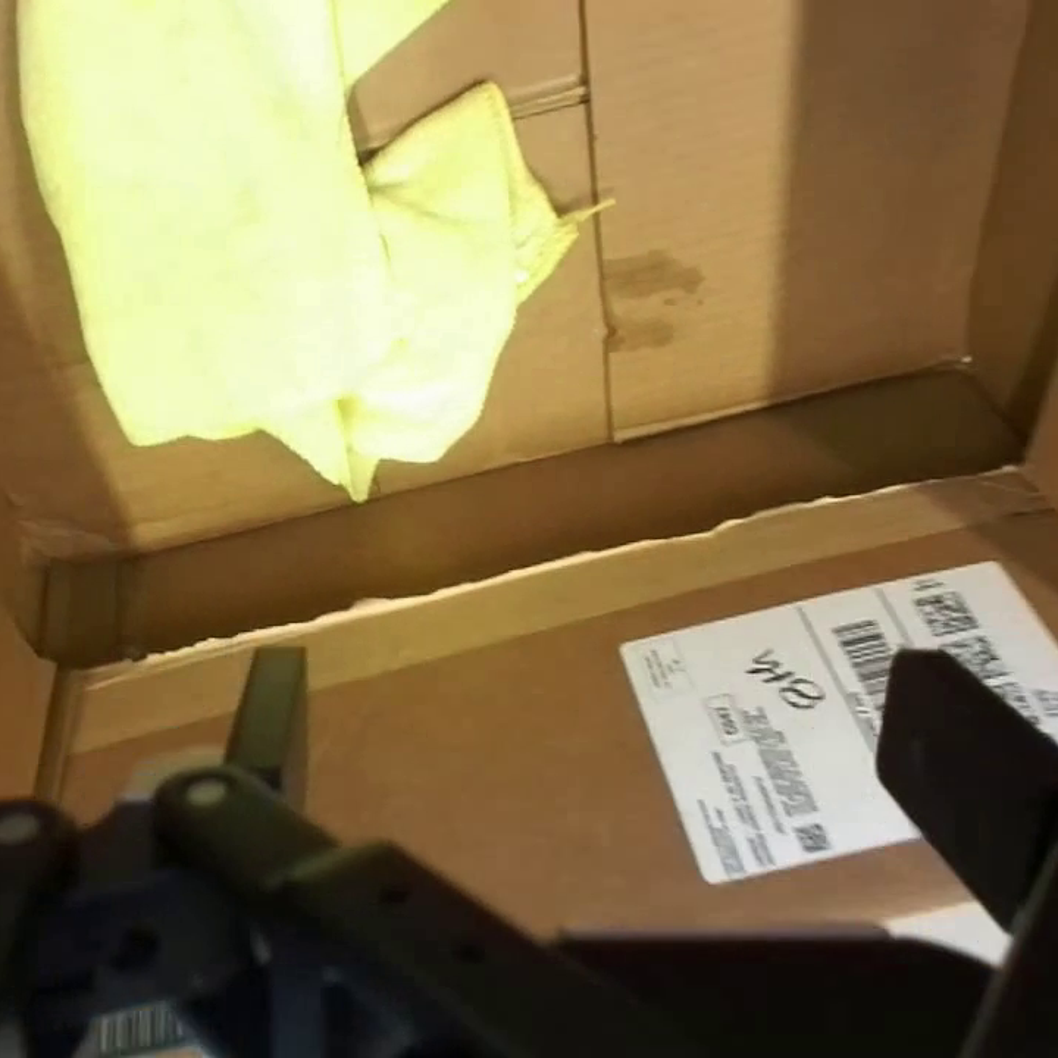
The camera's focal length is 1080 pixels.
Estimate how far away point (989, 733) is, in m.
0.132
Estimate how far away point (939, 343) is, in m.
0.535
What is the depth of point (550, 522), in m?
0.501
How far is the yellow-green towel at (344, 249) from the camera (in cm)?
42.1
